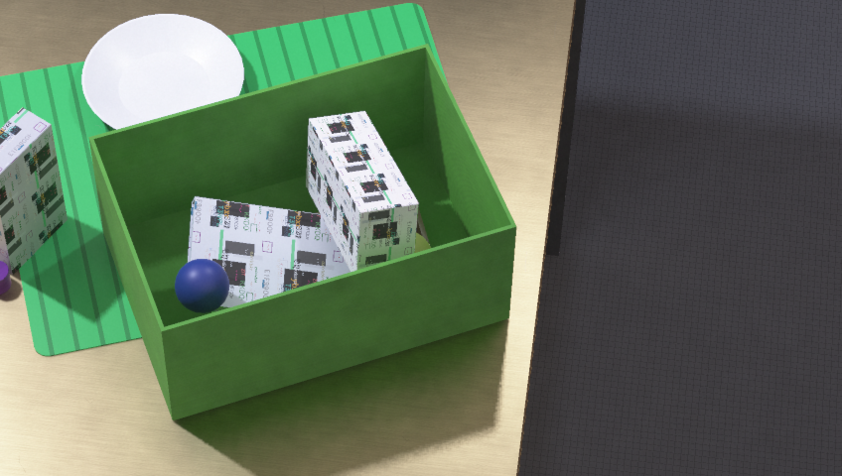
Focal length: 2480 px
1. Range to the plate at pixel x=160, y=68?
approx. 2.87 meters
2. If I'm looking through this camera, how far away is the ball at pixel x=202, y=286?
approx. 2.54 meters
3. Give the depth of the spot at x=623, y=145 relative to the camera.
approx. 3.79 meters
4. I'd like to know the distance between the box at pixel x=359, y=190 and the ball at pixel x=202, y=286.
approx. 0.19 meters
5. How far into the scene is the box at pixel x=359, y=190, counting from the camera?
approx. 2.56 meters
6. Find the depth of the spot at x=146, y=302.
approx. 2.51 meters
